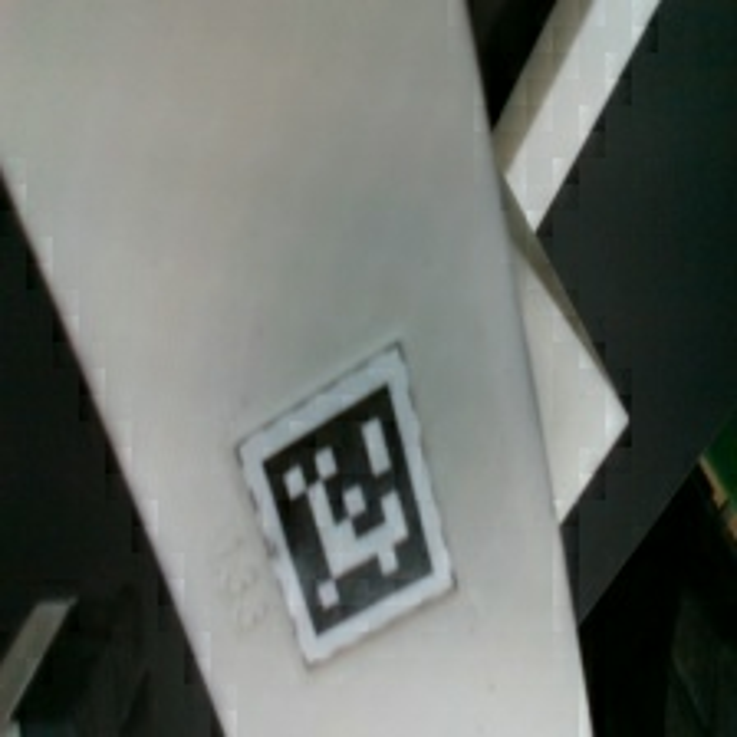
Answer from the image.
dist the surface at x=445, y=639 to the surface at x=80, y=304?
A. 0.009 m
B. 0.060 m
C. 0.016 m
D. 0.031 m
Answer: B
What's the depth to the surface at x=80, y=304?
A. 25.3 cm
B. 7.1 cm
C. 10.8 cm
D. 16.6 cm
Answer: B
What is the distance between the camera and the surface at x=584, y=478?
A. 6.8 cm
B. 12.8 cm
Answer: B
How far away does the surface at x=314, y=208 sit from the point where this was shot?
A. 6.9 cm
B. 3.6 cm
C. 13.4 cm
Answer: A
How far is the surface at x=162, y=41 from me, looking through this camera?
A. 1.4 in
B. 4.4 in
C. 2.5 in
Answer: C
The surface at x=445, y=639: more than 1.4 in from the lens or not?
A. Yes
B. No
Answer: A
